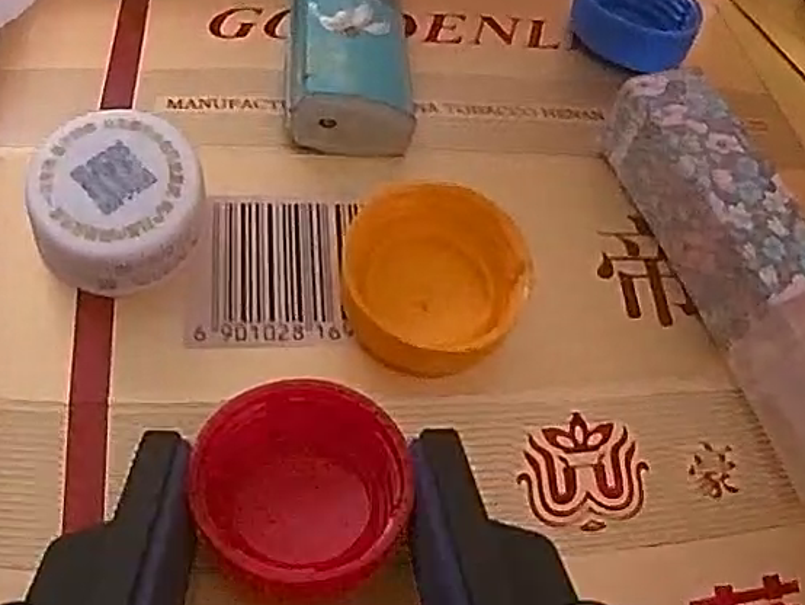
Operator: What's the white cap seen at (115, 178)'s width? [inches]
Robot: 1.1 in.
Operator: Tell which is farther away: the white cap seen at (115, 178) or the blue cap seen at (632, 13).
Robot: The blue cap.
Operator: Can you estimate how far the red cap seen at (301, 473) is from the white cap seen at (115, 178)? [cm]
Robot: 5.5 cm.
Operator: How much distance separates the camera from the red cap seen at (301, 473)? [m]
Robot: 0.123 m.
